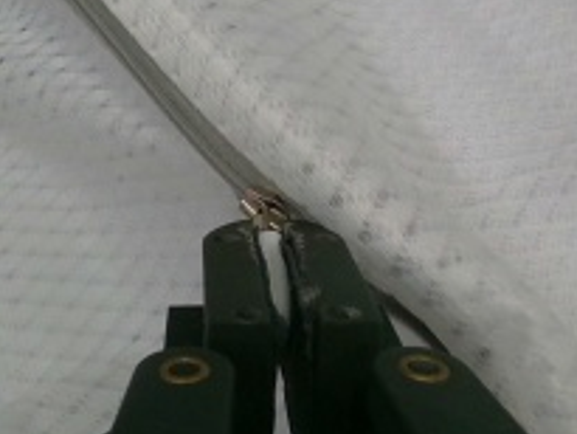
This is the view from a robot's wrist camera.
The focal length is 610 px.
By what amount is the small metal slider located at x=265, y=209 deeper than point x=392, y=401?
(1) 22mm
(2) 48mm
2
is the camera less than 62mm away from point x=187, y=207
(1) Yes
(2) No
2
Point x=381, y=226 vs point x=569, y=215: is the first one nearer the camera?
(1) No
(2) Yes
2
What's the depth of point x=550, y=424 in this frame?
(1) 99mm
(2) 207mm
1
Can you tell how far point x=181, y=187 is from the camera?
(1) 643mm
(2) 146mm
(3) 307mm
2
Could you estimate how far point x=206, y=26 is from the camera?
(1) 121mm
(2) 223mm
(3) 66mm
1
